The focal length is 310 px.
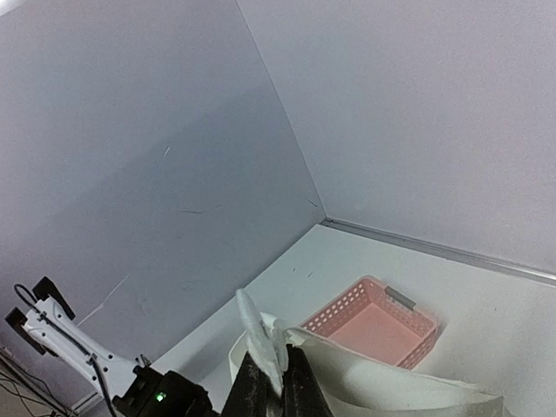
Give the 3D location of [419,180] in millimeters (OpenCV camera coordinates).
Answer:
(334, -66, 673)

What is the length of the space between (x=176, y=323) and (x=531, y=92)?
968 mm

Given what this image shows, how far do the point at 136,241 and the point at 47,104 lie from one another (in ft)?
1.28

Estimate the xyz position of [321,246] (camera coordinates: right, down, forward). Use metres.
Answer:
(0.132, 0.114, 0.915)

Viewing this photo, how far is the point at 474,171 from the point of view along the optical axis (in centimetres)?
54.2

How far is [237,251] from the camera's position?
2.865 ft

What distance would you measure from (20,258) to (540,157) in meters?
1.09

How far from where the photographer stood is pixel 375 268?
2.451 ft

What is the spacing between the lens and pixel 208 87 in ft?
2.45

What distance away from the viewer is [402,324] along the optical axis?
57.1 cm

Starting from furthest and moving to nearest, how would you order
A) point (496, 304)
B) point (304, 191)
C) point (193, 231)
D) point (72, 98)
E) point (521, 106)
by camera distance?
point (304, 191)
point (193, 231)
point (72, 98)
point (496, 304)
point (521, 106)

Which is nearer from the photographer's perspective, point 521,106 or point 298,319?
point 521,106

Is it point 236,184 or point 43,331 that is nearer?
point 43,331

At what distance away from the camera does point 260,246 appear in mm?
920

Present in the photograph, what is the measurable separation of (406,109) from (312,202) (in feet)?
1.63

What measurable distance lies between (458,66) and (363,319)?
1.798 ft

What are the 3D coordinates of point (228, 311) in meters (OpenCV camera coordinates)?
(-0.138, 0.290, 0.823)

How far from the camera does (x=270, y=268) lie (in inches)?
36.49

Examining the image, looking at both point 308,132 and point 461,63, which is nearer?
point 461,63

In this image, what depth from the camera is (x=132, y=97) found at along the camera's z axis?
0.64 m

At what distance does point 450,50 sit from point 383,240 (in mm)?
541

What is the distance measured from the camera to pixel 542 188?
1.425 ft

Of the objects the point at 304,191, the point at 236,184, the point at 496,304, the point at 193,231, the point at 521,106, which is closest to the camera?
the point at 521,106
